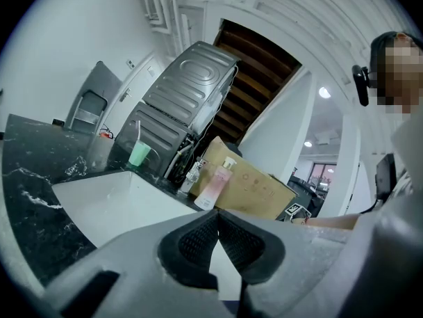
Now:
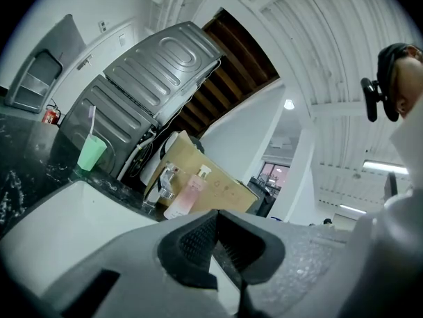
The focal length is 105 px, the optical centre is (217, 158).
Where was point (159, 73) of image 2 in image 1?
[186, 91]
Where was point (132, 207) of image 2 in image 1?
[168, 191]
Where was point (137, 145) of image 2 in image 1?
[178, 152]
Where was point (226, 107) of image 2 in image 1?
[257, 109]
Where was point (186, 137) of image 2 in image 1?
[218, 140]
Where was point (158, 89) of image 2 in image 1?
[188, 104]
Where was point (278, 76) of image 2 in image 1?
[300, 64]
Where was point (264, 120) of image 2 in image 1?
[297, 113]
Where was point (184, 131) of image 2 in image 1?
[217, 137]
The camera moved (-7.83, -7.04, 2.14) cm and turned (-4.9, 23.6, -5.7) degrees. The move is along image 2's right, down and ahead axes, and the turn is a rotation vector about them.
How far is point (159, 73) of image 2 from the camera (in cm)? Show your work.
Match in image 1: (186, 91)
Lens distortion: too large to triangulate
Depth by eye ≈ 50.3 cm
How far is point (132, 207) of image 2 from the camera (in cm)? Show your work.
Match in image 1: (168, 191)
Lens distortion: too large to triangulate
Depth by eye ≈ 24.5 cm
